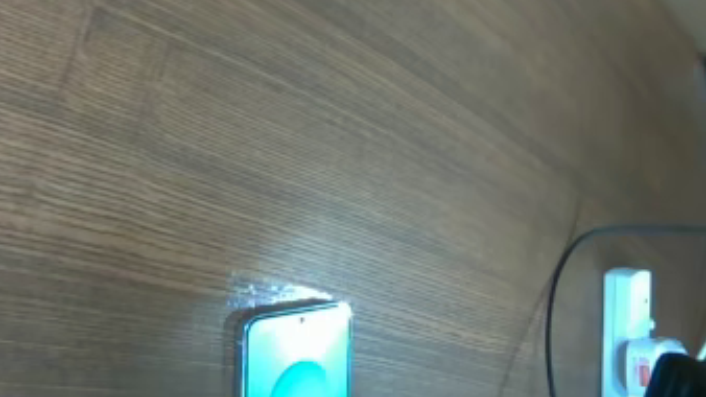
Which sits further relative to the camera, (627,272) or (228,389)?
(627,272)

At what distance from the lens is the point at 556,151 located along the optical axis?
1.823 feet

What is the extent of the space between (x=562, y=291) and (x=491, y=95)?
7.26 inches

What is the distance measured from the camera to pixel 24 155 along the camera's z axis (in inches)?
9.91

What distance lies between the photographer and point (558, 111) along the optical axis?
1.819 ft

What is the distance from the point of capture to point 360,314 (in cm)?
39.0

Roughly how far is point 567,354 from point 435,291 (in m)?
0.19

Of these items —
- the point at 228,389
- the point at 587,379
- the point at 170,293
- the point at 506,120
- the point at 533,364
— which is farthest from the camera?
the point at 587,379

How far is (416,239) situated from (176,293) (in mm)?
172

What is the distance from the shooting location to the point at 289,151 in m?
0.35

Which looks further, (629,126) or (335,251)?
(629,126)

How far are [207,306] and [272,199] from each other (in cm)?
6.2

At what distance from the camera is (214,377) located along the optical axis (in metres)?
0.32

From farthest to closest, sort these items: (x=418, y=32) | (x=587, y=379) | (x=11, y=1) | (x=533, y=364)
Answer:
(x=587, y=379) > (x=533, y=364) > (x=418, y=32) > (x=11, y=1)

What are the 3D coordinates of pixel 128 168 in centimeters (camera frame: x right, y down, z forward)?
(-9.5, -1.3, 28.3)

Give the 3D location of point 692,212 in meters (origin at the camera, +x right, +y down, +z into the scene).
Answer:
(0.389, 0.015, 0.792)

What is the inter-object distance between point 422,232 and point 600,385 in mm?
295

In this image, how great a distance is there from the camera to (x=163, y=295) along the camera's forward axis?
29.8 centimetres

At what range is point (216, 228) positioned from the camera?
0.32 meters

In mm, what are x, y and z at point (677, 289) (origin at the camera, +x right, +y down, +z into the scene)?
(355, 98, 761)

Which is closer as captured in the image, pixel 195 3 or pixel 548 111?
pixel 195 3

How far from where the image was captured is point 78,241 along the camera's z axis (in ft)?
0.88
